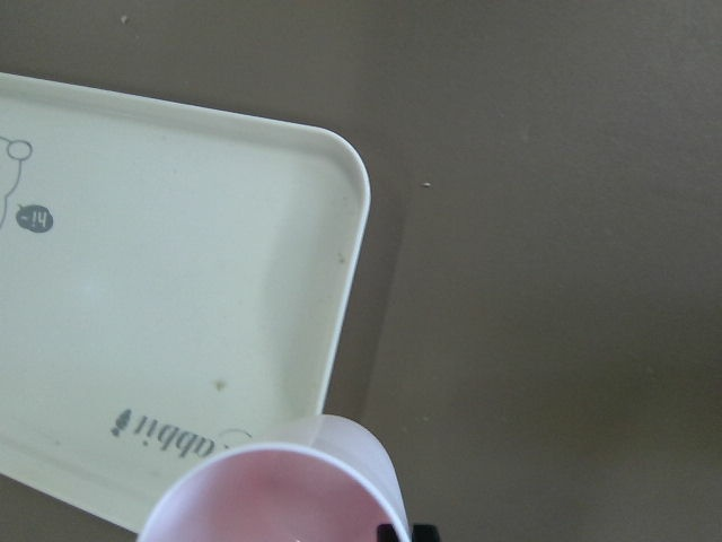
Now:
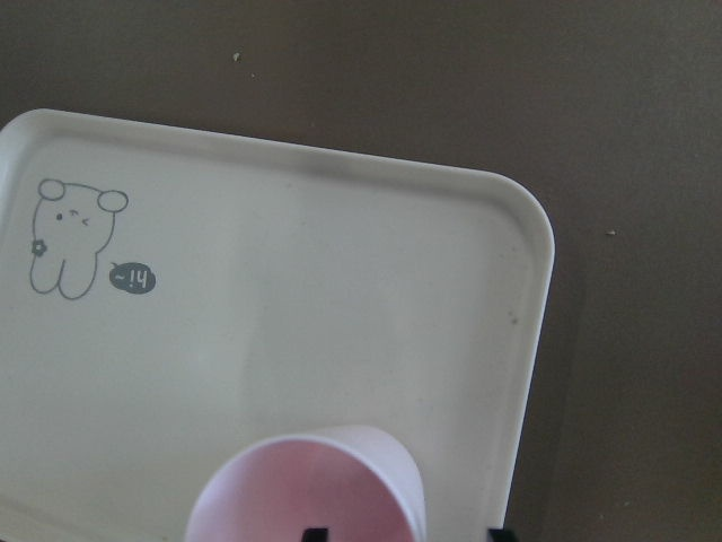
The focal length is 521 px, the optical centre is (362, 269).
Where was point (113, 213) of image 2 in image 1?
[19, 161]
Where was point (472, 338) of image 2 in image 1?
[306, 274]
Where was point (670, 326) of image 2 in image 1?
[467, 266]
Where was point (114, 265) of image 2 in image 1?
[20, 207]
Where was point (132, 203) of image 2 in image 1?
[35, 152]
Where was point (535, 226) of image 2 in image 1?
[358, 176]
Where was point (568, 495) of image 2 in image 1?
[375, 407]
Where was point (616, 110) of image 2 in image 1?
[438, 72]
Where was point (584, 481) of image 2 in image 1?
[389, 396]
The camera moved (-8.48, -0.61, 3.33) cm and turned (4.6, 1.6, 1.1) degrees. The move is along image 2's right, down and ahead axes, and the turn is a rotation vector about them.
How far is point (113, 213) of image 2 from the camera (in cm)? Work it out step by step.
In image 1: (19, 161)
Lens distortion: small
Without the rotation = (19, 161) rotated by (-4.6, -1.6, -1.1) degrees = (1, 209)
Shift in x = 1 − 113 = -112 px
Pixels from centre = 1 − 362 = -361 px
Depth = (focal length × move right − pixels from centre × move ahead) ÷ shift = (521 × (-8.48) − (-361) × 3.33) ÷ (-112) = (-4418.08 − (-1202.13)) ÷ (-112) = -3215.95 ÷ (-112) = 28.7 cm
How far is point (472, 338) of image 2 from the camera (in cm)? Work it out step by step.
In image 1: (306, 274)
Lens distortion: small
Without the rotation = (306, 274) rotated by (-4.6, -1.6, -1.1) degrees = (291, 317)
Shift in x = 291 − 472 = -181 px
Pixels from centre = 291 − 362 = -71 px
Depth = (focal length × move right − pixels from centre × move ahead) ÷ shift = (521 × (-8.48) − (-71) × 3.33) ÷ (-181) = (-4418.08 − (-236.43)) ÷ (-181) = -4181.65 ÷ (-181) = 23.1 cm
